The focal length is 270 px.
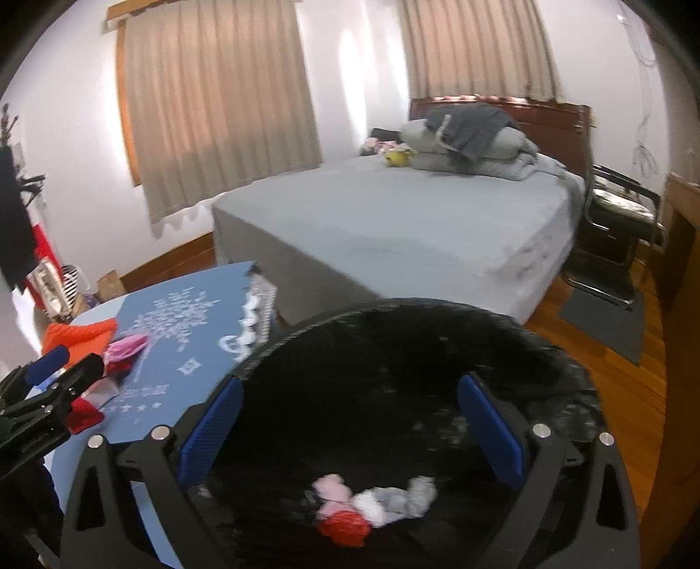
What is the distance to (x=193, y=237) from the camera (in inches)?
76.45

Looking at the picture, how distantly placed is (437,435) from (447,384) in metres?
0.06

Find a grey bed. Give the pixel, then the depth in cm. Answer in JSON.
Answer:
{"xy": [416, 228], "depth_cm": 60.8}

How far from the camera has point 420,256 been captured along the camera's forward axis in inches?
19.61

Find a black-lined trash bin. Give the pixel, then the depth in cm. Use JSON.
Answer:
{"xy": [547, 372], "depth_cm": 18.5}

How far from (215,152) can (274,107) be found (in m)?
0.66

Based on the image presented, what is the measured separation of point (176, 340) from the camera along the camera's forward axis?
31.7 cm

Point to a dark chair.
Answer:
[621, 232]

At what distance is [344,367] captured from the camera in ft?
0.94

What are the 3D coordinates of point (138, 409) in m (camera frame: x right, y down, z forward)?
(-0.246, 0.129, 0.218)

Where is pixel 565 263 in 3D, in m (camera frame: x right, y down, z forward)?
(1.239, -0.201, 1.187)

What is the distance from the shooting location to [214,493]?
5.66 inches

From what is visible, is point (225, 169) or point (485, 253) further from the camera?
point (225, 169)

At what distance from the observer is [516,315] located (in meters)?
0.63

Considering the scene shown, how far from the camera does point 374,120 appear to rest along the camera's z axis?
8.434ft

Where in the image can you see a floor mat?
[608, 324]

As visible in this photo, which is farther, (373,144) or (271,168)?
(373,144)

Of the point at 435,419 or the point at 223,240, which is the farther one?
the point at 223,240

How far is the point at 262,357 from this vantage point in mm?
247

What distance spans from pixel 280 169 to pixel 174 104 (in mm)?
1149

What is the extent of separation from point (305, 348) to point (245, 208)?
107.8 cm
